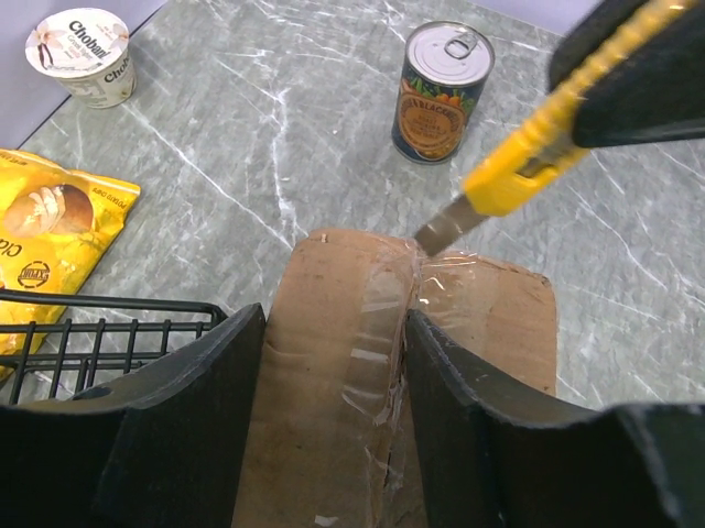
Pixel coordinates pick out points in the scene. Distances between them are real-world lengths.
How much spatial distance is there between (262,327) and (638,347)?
369 millimetres

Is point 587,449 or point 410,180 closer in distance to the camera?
point 587,449

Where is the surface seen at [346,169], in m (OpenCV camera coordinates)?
(-0.005, -0.098, 0.435)

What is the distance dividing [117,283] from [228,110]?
212 millimetres

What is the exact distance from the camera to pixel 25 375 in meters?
0.345

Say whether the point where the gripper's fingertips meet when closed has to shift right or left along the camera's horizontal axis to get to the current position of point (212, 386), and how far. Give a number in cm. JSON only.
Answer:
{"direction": "left", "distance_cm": 2.3}

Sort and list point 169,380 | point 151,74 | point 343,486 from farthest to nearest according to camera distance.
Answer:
point 151,74
point 343,486
point 169,380

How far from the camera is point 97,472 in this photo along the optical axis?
0.183ft

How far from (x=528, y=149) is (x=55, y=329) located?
241 mm

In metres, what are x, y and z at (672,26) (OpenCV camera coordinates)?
(0.061, -0.046, 0.081)

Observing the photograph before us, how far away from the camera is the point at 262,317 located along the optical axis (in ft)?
0.457

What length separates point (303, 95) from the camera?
1.544 feet

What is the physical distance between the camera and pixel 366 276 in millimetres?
157

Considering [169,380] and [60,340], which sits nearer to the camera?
[169,380]

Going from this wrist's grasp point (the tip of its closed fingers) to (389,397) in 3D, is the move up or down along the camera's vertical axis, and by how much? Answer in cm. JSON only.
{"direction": "down", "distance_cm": 2.5}

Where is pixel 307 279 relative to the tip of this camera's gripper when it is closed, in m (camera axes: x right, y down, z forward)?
(-0.010, -0.013, 0.007)

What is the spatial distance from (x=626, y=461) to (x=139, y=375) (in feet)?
0.274

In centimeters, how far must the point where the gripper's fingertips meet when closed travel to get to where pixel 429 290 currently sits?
3.5

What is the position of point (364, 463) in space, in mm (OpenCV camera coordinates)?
(4, 61, 132)

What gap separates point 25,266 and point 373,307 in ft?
1.131

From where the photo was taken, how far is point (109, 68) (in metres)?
0.414

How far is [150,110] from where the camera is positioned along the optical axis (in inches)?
17.96

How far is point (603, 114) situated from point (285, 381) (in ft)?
0.376

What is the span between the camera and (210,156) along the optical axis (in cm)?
43.6

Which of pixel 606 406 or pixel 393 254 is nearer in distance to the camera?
pixel 393 254

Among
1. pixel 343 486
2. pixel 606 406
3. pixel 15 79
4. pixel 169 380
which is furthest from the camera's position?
pixel 15 79

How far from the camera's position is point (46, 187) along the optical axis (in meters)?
0.383
